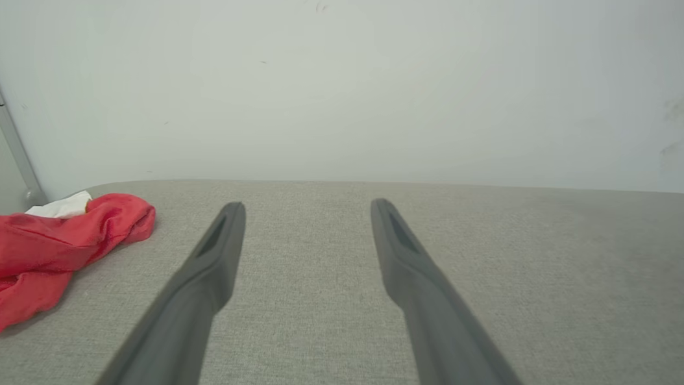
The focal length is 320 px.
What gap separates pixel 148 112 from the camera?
0.62m

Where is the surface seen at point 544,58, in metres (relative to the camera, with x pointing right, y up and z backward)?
(0.380, 0.252, -0.601)

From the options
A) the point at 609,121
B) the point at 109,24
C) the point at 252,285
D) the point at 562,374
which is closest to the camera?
the point at 562,374

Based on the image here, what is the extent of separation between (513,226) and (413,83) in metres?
0.34

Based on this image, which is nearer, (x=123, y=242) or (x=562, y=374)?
(x=562, y=374)

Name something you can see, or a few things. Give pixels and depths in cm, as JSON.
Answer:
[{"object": "crumpled red jersey garment", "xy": [7, 255], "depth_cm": 23.0}]

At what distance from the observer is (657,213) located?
1.463 ft

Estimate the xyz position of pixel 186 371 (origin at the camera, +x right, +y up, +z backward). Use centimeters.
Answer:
(-3.2, -3.7, -6.4)

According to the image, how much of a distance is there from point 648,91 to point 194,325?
35.05 inches

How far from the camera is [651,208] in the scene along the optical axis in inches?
18.32

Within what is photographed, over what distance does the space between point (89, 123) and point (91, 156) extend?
0.08 m

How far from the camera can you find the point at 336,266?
311 mm

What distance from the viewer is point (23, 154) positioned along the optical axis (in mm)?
649

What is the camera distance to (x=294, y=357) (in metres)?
0.23

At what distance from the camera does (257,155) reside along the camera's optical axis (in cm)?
67.5

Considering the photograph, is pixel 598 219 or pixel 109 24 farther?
pixel 109 24

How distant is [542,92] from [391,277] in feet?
2.30

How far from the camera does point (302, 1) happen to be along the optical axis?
0.55 m
